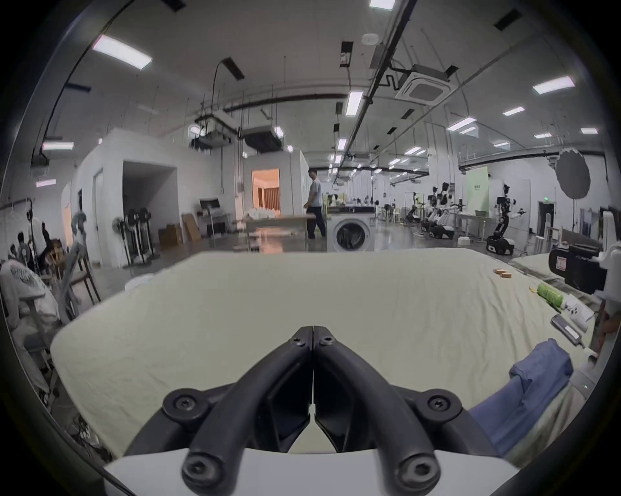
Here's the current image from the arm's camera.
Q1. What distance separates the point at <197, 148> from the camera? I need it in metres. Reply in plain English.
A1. 5.02m from the camera.

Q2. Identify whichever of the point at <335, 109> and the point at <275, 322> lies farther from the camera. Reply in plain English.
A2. Looks like the point at <335, 109>.

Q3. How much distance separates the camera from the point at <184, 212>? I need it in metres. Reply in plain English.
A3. 4.60m.

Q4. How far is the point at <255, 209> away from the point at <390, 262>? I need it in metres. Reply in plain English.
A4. Straight line: 1.80m.

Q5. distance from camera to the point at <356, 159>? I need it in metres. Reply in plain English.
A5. 7.75m from the camera.

